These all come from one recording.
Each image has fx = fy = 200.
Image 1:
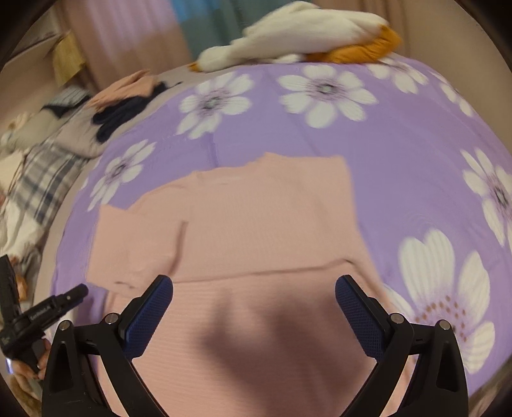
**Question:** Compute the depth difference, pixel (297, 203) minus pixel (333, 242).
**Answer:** 4.0 centimeters

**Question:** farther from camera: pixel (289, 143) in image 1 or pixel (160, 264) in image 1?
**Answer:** pixel (289, 143) in image 1

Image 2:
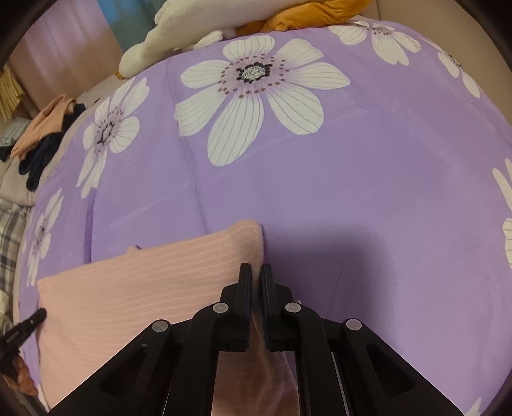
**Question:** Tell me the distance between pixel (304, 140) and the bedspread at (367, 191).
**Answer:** 6.9 centimeters

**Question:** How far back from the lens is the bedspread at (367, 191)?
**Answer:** 12.5 centimeters

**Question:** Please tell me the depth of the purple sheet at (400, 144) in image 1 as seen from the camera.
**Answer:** 25.3 centimeters

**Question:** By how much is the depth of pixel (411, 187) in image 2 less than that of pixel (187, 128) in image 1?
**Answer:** 33.9 centimeters

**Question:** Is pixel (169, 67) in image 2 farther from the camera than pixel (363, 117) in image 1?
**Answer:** no

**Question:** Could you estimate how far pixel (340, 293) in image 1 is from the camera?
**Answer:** 10.2 centimeters

